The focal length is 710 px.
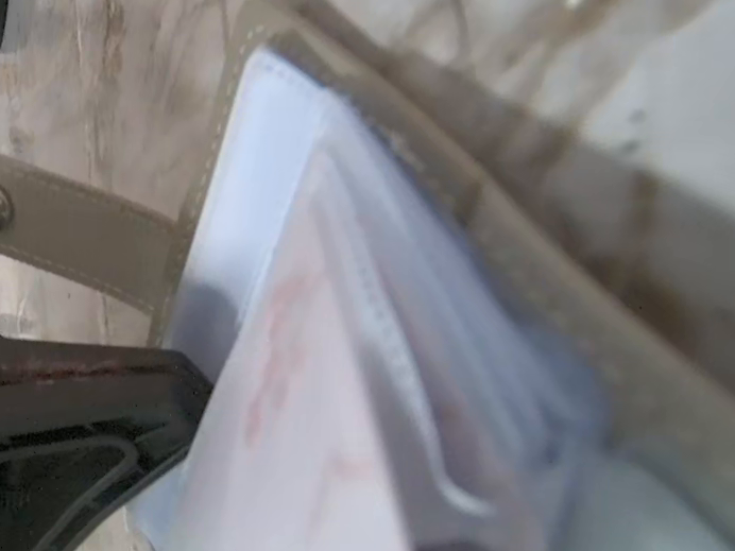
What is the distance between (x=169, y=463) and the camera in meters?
0.114

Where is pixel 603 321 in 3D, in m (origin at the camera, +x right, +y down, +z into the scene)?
(0.018, 0.004, 0.068)

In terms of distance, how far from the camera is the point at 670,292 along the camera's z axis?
65 millimetres

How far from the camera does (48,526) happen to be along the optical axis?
120 millimetres

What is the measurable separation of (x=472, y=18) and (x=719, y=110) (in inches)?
1.11

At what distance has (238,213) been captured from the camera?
109 millimetres

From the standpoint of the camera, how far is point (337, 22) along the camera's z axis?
10.3 centimetres

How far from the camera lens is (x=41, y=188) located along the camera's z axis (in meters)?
0.116

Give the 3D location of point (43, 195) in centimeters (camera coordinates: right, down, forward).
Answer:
(-5.5, -1.4, 11.6)

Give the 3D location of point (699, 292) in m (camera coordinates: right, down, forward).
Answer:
(0.022, 0.002, 0.063)

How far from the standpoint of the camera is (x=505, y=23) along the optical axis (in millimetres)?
80

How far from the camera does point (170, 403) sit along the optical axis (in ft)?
0.348

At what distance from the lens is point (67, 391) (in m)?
0.104
